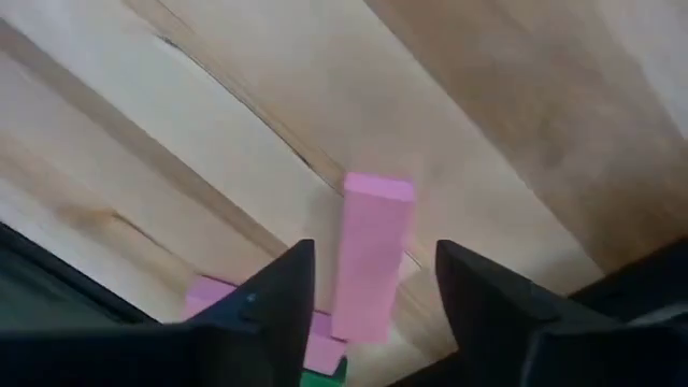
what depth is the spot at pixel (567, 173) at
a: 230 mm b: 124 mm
b

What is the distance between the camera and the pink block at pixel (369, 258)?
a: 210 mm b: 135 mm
b

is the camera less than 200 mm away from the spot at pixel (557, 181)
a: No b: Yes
b

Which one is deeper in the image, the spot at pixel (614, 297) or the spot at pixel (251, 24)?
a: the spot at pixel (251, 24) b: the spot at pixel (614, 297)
b

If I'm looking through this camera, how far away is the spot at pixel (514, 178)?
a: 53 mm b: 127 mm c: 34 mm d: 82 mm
b

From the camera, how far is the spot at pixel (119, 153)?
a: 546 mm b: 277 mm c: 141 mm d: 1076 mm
c

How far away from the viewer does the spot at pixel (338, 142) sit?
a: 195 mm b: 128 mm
b

